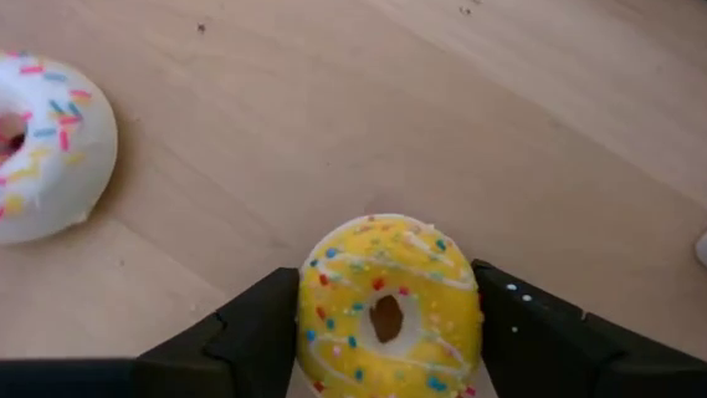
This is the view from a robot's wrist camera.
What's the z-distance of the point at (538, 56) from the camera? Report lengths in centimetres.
12.6 centimetres
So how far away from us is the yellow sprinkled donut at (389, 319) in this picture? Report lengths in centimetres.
9.4 centimetres
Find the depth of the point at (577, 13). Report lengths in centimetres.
12.9 centimetres
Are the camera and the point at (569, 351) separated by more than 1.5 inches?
yes
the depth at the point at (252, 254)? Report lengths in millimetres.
110 millimetres
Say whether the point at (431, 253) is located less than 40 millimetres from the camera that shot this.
no
